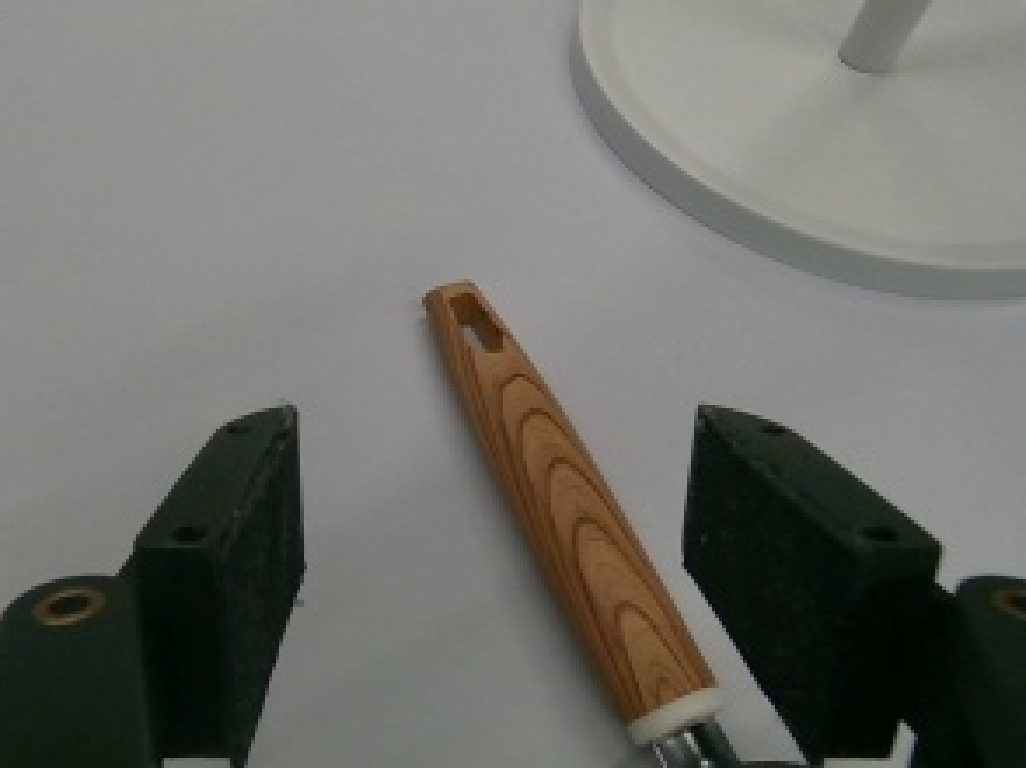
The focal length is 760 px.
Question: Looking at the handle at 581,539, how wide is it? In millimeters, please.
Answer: 20 mm

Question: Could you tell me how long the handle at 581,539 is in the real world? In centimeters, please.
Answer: 11.8 cm

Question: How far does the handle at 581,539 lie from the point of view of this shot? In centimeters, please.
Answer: 15.9 cm

